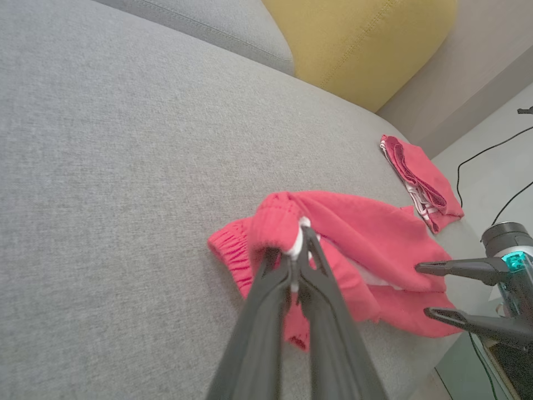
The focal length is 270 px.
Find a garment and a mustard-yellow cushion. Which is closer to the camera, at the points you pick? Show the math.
Garment: pixel (429, 190), depth ~ 43.9 cm
Mustard-yellow cushion: pixel (362, 41), depth ~ 62.5 cm
Compare the depths: 43.9 < 62.5
Closer: garment
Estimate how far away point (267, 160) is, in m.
0.270
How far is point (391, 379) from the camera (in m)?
0.242
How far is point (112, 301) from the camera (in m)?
0.138
